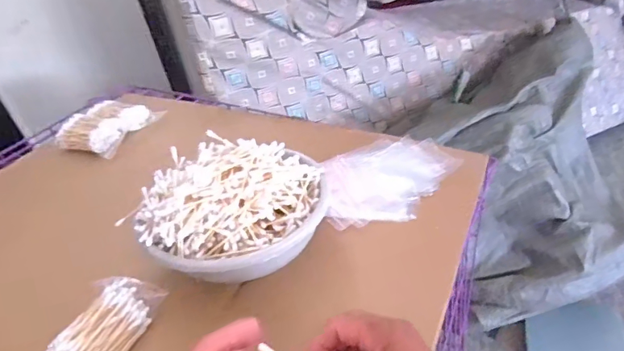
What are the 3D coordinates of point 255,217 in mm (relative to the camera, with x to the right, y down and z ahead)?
(-51, 41, 449)

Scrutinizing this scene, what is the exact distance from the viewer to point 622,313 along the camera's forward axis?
1005 mm

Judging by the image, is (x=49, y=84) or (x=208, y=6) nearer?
(x=208, y=6)

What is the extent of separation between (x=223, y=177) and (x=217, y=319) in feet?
0.488

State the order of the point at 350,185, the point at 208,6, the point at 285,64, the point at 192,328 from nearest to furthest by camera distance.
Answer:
1. the point at 192,328
2. the point at 350,185
3. the point at 208,6
4. the point at 285,64

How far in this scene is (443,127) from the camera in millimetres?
1072

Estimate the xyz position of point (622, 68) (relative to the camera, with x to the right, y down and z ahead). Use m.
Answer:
(1.038, -0.359, 1.357)

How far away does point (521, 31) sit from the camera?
3.593 ft

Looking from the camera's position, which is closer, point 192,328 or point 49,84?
point 192,328

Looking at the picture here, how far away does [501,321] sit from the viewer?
35.49 inches

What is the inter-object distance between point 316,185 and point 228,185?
0.098m

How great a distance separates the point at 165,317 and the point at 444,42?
34.41 inches

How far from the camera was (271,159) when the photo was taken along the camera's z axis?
467 mm

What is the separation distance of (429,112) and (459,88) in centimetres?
10.3

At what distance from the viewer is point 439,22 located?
1179 millimetres

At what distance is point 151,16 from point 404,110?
628 mm

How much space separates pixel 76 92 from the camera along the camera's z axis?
1107 mm

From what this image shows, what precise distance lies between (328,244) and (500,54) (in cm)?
85.3

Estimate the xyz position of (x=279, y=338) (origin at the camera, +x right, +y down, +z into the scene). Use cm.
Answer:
(-3.2, 17.7, 49.7)

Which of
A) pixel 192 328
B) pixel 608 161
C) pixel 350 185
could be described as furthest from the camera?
pixel 608 161

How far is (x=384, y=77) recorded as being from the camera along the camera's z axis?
1.035m

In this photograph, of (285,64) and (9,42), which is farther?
(9,42)

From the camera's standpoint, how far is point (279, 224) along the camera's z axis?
1.515 ft
